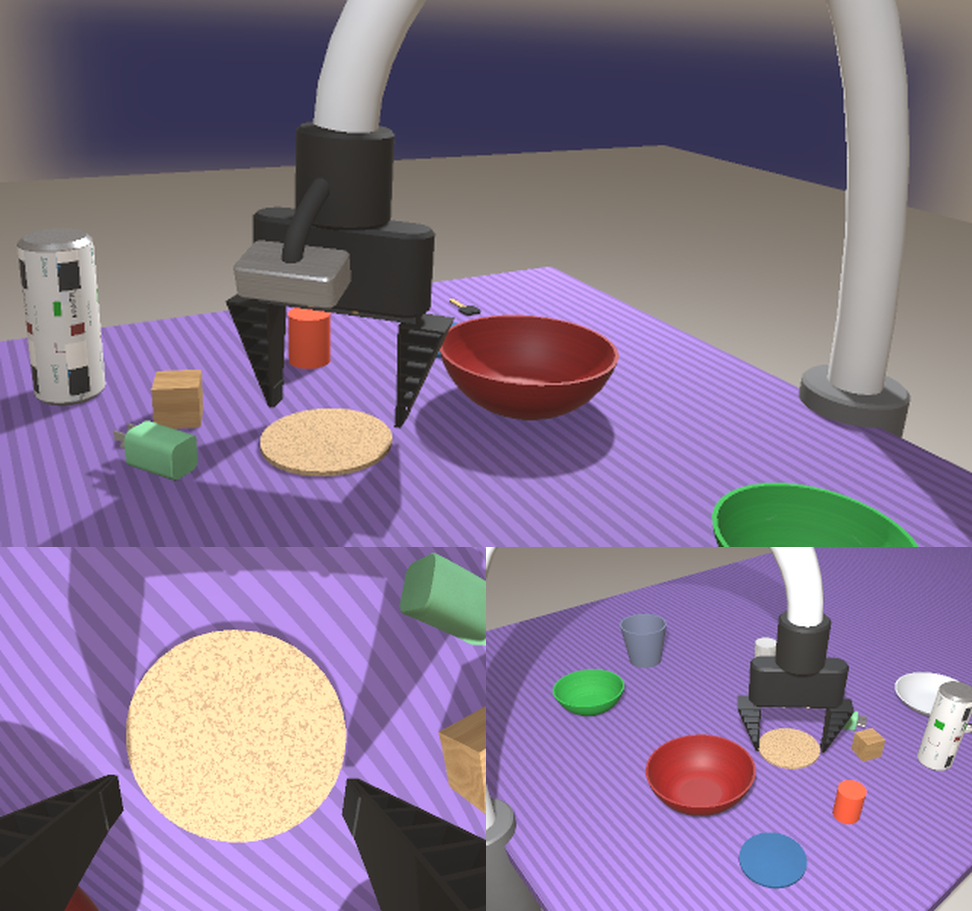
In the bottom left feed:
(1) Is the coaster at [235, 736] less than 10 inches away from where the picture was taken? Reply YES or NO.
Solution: YES
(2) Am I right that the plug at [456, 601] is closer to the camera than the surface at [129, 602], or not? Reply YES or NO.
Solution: YES
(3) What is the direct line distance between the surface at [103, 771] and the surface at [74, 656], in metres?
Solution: ~0.057 metres
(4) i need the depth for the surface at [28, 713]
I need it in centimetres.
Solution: ~13.8 centimetres
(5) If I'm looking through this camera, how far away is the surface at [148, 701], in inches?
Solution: ~5.2 inches
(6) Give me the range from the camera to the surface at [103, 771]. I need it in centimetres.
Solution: ~14.4 centimetres
